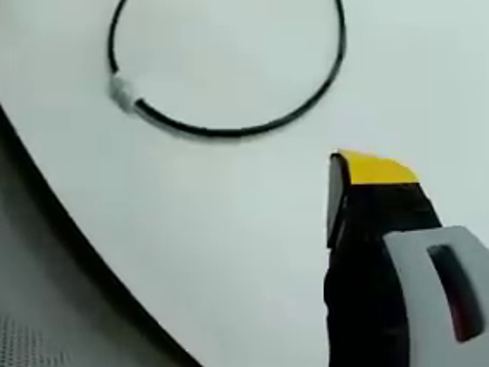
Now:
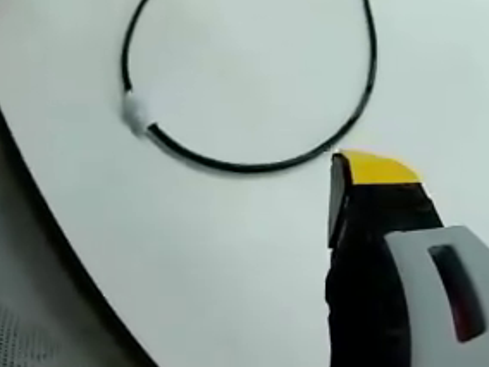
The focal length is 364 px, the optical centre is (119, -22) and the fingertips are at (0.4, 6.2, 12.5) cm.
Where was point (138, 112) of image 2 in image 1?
[125, 89]
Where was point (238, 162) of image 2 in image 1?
[219, 128]
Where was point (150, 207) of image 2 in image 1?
[141, 174]
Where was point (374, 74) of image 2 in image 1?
[344, 48]
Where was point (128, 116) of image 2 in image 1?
[115, 94]
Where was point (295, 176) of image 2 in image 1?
[274, 139]
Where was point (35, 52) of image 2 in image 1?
[27, 47]
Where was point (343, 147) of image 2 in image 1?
[326, 125]
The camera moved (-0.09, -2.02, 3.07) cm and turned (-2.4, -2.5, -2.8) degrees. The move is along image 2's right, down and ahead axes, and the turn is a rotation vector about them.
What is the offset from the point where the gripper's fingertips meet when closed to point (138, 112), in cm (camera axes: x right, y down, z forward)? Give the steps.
Match in image 1: (125, 89)
Lens distortion: small
Corrected for the turn = (125, 89) rotated by (2.4, 2.5, 2.8) degrees = (136, 73)
Parallax in y = 73 − 112 = -39 px
Pixels from centre = 73 − (-22) = 95 px
Depth = (focal length × move down − pixels from centre × move ahead) / parallax = (364 × (-2.02) − 95 × 3.07) / (-39) = (-735.28 − 291.65) / (-39) = -1026.93 / (-39) = 26.3 cm
Right of the camera ≈ 1.5 cm
Down from the camera ≈ 10.2 cm
From the fingertips = (right, down, depth) − fingertips = (1.5, 10.2, 26.3) − (0.4, 6.2, 12.5) = (1.1, 4.0, 13.8) cm
Between the fingers? no
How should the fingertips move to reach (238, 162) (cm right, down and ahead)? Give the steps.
Match in image 1: (219, 128)
Lens distortion: too large to triangulate
Estimated depth ≈ 22.1 cm
Right of the camera ≈ 8.3 cm
Down from the camera ≈ 12.8 cm
From the fingertips = (right, down, depth) − fingertips = (8.3, 12.8, 22.1) − (0.4, 6.2, 12.5) = (7.9, 6.6, 9.6) cm
Between the fingers? no
